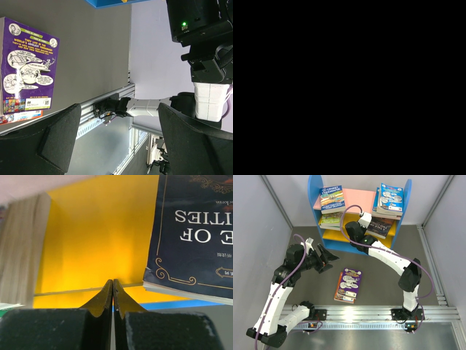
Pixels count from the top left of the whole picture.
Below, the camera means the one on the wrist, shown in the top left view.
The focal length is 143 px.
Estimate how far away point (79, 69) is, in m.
0.521
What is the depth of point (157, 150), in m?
1.483
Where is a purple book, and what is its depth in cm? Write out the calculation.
Location: (27, 69)
Endpoints: (29, 27), (29, 111)
Size in the image = 111 - 27 = 84 px
Actual size: about 19.5 cm
Depth = focal length * actual size / size in the image = 143 * 19.5 / 84 = 33.2 cm
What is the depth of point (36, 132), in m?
0.075
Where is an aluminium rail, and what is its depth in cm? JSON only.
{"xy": [87, 110], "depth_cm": 58.8}
